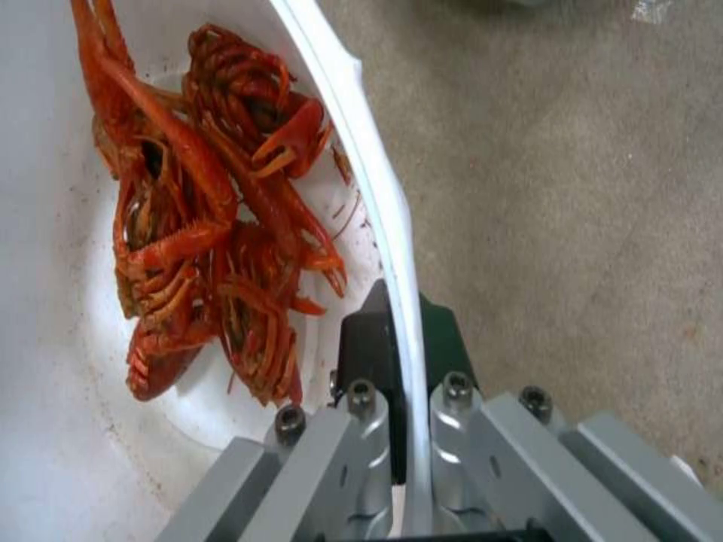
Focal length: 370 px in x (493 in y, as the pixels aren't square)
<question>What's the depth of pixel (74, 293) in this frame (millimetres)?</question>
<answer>195 mm</answer>
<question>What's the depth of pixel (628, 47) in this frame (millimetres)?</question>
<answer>605 mm</answer>
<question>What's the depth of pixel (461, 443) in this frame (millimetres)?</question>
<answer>90 mm</answer>
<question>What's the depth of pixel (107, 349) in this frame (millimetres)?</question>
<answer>199 mm</answer>
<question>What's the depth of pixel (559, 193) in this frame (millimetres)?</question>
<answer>648 mm</answer>
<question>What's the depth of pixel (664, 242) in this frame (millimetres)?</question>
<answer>602 mm</answer>
